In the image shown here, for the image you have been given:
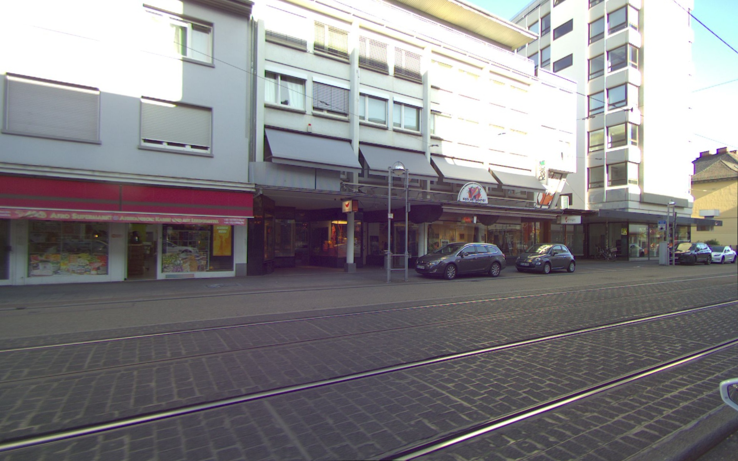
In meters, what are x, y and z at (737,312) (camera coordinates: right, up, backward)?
(7.47, -1.55, -7.74)

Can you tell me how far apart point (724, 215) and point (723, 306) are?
165ft

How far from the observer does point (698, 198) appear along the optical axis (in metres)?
46.9

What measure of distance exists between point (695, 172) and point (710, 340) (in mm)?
56101

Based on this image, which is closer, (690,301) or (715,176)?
(690,301)

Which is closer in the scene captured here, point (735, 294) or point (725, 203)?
point (735, 294)

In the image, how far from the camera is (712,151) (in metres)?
58.5

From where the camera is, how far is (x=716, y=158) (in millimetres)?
56327

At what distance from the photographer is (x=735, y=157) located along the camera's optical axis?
57.9 m

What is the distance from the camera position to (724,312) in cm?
769

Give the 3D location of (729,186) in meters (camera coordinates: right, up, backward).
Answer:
(42.38, 5.26, -44.81)

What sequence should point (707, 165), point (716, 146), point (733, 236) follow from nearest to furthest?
point (733, 236) → point (707, 165) → point (716, 146)

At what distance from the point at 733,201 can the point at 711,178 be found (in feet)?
11.3

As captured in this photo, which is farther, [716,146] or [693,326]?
[716,146]

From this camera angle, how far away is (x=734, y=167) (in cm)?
4844

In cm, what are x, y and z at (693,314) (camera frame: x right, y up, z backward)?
(645, -156, -758)

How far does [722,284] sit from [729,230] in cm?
4444

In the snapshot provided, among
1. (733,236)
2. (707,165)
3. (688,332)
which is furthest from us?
(707,165)

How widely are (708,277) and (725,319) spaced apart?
10703mm

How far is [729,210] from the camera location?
44.8 m

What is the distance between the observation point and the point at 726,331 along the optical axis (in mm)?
6062

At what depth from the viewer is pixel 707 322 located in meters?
6.84

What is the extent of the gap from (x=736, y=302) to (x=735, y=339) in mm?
4869
